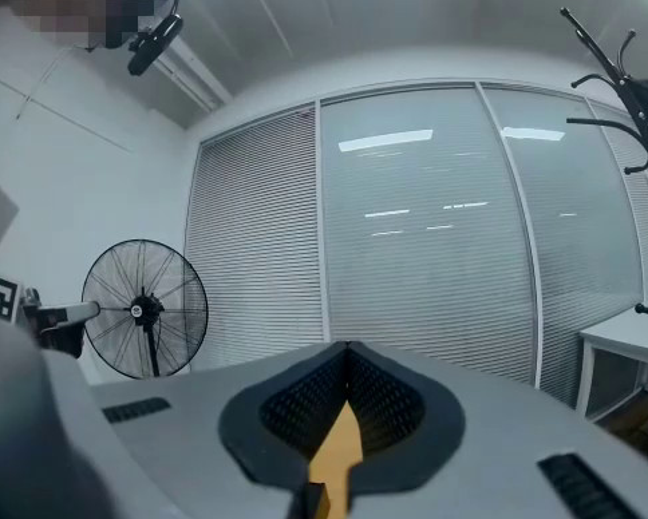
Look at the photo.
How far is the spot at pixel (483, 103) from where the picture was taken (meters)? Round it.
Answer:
about 0.82 meters
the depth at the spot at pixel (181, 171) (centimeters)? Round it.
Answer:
about 151 centimeters
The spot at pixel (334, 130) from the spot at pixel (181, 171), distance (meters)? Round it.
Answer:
about 1.36 meters
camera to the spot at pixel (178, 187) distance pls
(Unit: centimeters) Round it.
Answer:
about 148 centimeters
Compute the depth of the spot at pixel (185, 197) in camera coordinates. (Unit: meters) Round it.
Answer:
about 1.44 meters
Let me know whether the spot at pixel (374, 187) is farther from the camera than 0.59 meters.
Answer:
yes
